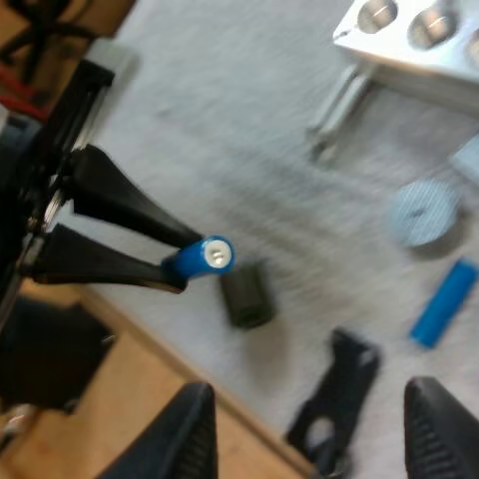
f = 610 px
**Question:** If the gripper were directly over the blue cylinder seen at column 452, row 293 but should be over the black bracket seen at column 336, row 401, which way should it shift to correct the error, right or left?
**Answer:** left

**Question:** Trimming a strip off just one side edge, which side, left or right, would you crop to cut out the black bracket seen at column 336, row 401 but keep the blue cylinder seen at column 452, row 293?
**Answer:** left

